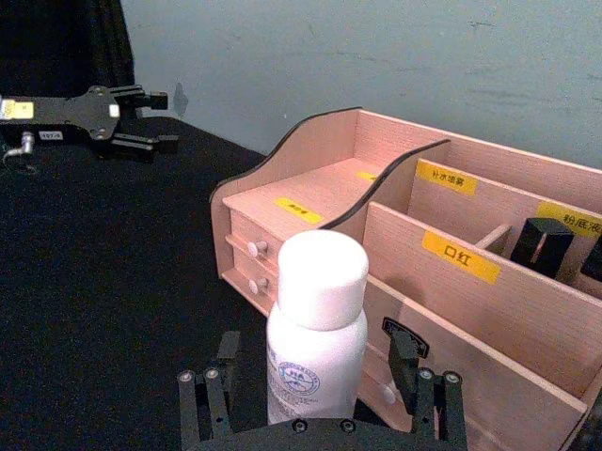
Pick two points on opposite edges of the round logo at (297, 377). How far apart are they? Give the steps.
Physical span ≈ 1.8 cm
Endpoints: (283, 362), (312, 392)
Span in pixels = √((312 - 283)² + (392 - 362)²) = 42 px
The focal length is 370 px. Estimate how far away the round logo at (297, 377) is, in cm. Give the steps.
Depth = focal length · physical span / span in pixels = 370 · 1.8 / 42 = 15.9 cm
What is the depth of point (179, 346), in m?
0.282
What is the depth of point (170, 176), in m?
0.565
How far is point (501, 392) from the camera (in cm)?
17.3
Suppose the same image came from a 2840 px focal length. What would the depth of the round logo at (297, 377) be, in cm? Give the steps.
Depth = focal length · physical span / span in pixels = 2840 · 1.8 / 42 = 121.7 cm
